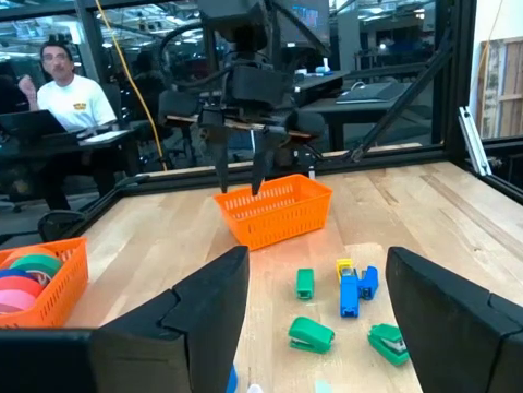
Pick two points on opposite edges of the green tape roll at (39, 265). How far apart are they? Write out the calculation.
Actual size ~ 4.2 cm
Edge pixels: (23, 257), (55, 274)
Size in pixels = sqrt((55 - 23)**2 + (274 - 257)**2) = 36 px
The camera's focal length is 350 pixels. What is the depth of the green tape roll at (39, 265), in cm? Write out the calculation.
Distance from the camera = focal length * actual size / size in pixels = 350 * 4.2 / 36 = 40.8 cm
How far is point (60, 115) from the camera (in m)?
2.073
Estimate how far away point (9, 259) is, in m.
0.418
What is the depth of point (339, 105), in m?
1.363
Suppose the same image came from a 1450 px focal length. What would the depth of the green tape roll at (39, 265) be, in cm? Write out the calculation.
Distance from the camera = focal length * actual size / size in pixels = 1450 * 4.2 / 36 = 169.2 cm
